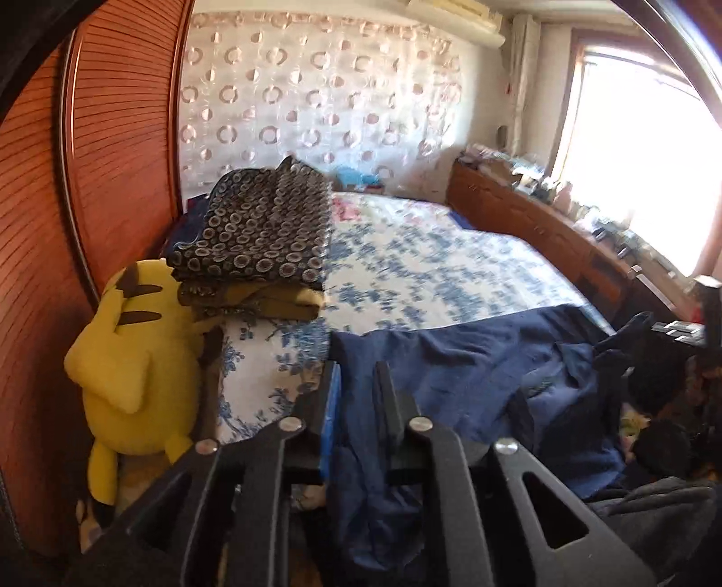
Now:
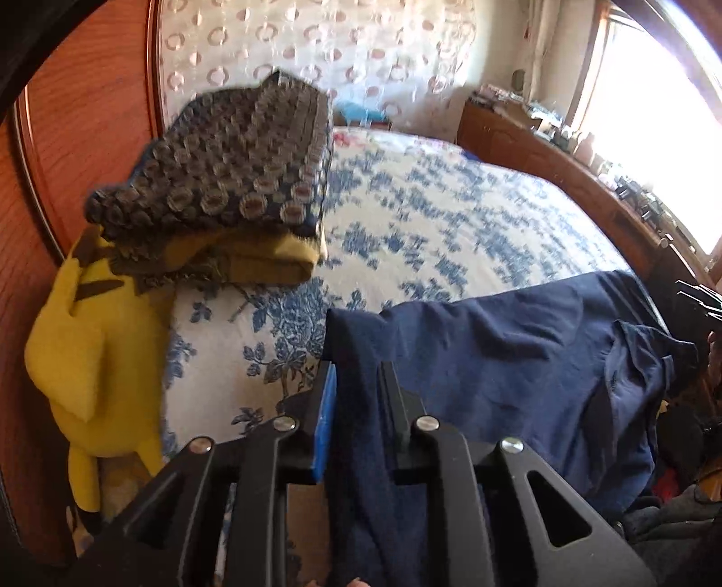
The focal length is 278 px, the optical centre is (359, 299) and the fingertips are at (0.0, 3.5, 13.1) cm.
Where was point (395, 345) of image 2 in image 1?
[370, 354]
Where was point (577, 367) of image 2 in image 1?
[509, 374]
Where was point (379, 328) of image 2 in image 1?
[362, 344]
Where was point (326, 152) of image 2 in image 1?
[328, 233]
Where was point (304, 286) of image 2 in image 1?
[313, 322]
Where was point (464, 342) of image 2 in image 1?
[414, 355]
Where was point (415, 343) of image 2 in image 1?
[382, 352]
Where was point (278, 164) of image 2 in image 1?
[300, 243]
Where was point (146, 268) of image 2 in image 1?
[209, 302]
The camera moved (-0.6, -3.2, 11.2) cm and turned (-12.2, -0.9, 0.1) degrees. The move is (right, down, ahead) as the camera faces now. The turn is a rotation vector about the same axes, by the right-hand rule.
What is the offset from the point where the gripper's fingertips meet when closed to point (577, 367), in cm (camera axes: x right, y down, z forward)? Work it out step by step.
In image 1: (509, 374)
Lens distortion: too large to triangulate
Depth: about 17.7 cm
Right of the camera: about 18.6 cm
Down from the camera: about 5.8 cm
From the fingertips = (right, down, depth) - fingertips = (18.6, 5.8, 17.7) - (0.0, 3.5, 13.1) = (18.6, 2.3, 4.6) cm
Would the fingertips close on that exact spot? no
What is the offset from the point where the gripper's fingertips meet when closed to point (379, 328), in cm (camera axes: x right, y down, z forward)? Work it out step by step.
In image 1: (362, 344)
Lens distortion: small
Corrected for the turn = (362, 344) rotated by (12.2, 0.9, -0.1) degrees = (366, 284)
Disparity in y = 284 - 328 = -44 px
Pixels from centre = 284 - 299 = -15 px
Depth = (focal length * move down - pixels from centre * move ahead) / disparity = (278 * (-3.2) - (-15) * 11.2) / (-44) = (-889.6 - (-168)) / (-44) = -721.6 / (-44) = 16.4 cm
Right of the camera = (x - centre x) * depth / focal length = (379 - 359) * 16.4 / 278 = 1.2 cm
Down from the camera = (y - centre y) * depth / focal length = (328 - 299) * 16.4 / 278 = 1.7 cm
From the fingertips = (right, down, depth) - fingertips = (1.2, 1.7, 16.4) - (0.0, 3.5, 13.1) = (1.2, -1.8, 3.3) cm
Would the fingertips close on that exact spot? no
